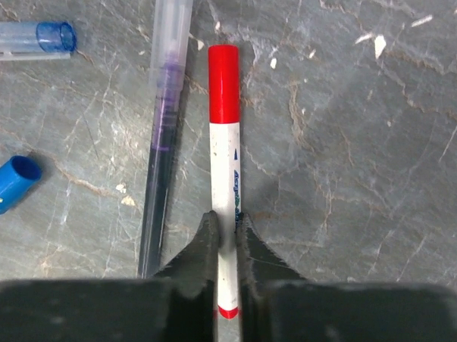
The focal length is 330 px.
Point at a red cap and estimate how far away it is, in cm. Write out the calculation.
Pixel: (222, 53)
Edges: (223, 45), (223, 123)
Apparent size = 123 - 45 = 78 px
Actual size: about 3.0 cm
Distance from the camera = focal length * actual size / apparent size = 330 * 3.0 / 78 = 12.7 cm
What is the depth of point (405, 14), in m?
0.126
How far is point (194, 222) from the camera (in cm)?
15.6
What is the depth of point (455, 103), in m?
0.132
